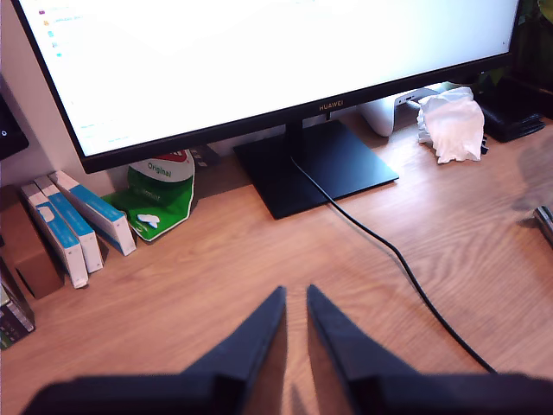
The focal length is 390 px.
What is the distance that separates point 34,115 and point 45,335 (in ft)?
0.842

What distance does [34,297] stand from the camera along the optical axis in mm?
415

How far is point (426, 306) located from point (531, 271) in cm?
12.5

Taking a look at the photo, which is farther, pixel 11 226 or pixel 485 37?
pixel 485 37

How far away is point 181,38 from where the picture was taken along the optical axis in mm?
376

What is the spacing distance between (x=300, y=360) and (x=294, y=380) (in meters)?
0.019

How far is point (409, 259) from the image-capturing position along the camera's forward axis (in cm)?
43.0

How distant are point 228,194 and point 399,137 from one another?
290 mm

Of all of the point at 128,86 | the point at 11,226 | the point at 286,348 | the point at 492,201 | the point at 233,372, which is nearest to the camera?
the point at 233,372

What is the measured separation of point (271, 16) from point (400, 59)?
17.6 cm

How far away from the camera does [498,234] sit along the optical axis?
1.482 ft

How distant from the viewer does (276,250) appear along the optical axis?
0.452 metres

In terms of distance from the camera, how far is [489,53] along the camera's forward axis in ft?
1.727

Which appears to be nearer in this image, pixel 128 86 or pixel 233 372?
pixel 233 372

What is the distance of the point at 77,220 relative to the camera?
0.436 meters

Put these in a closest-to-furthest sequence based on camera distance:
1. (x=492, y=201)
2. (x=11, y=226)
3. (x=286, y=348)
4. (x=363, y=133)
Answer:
1. (x=286, y=348)
2. (x=11, y=226)
3. (x=492, y=201)
4. (x=363, y=133)

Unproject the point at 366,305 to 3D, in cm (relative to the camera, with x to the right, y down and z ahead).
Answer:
(8.0, 9.0, 38.9)

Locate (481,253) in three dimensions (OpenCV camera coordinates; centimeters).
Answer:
(21.4, 4.2, 43.1)

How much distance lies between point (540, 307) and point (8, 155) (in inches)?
21.96

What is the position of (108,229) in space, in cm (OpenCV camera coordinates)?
(-20.4, 1.6, 44.9)

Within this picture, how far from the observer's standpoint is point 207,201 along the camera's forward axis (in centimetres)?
52.7

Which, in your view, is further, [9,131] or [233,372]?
[9,131]

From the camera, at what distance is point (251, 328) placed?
100mm
